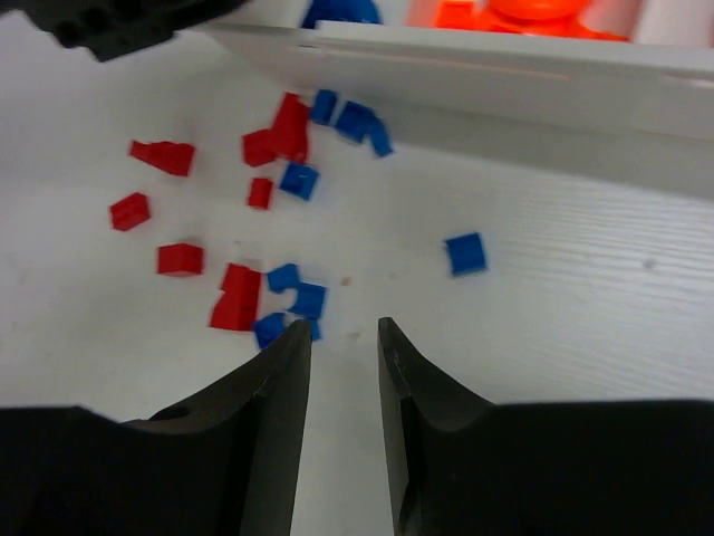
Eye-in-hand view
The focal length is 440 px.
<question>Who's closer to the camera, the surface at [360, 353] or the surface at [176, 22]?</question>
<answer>the surface at [176, 22]</answer>
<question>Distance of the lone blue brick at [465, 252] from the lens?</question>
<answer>around 194 mm</answer>
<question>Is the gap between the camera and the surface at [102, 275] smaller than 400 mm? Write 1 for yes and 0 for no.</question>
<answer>1</answer>
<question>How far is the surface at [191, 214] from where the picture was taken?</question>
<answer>around 261 mm</answer>
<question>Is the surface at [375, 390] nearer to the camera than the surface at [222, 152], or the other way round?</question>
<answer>the surface at [375, 390]</answer>
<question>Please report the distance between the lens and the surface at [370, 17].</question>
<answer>around 218 mm</answer>
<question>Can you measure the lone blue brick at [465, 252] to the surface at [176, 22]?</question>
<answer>around 137 mm</answer>
